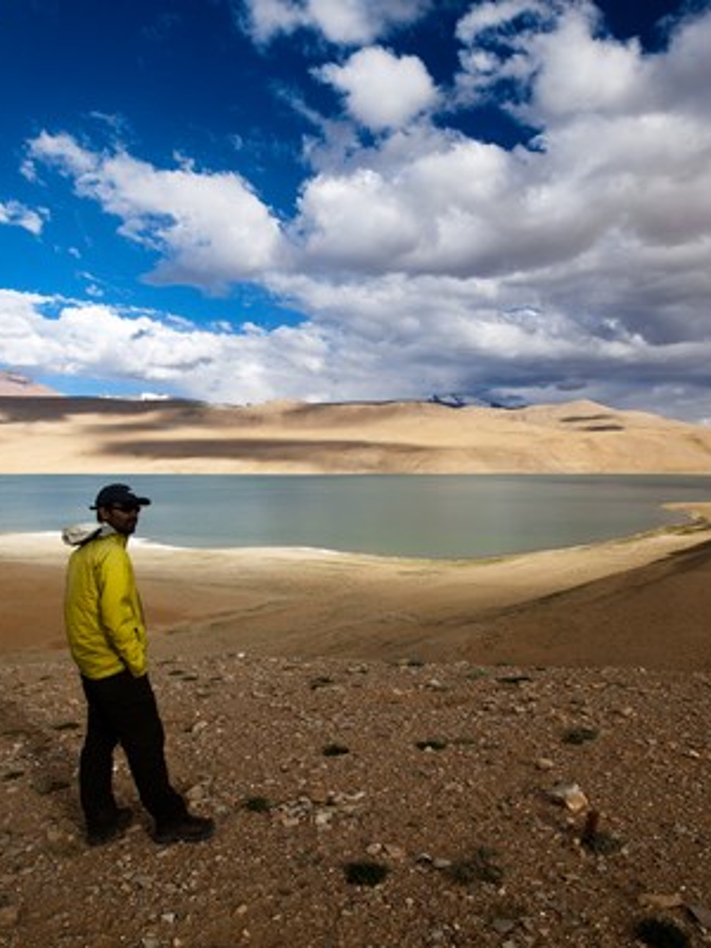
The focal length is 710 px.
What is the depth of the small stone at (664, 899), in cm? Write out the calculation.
Endpoints: (641, 901), (683, 900)
Real size ≈ 26.1 cm
Size in the image = √((683 - 641)² + (901 - 900)²) = 42 px
Distance from the camera = focal length × real size / size in the image = 710 × 26.1 / 42 = 441.2 cm
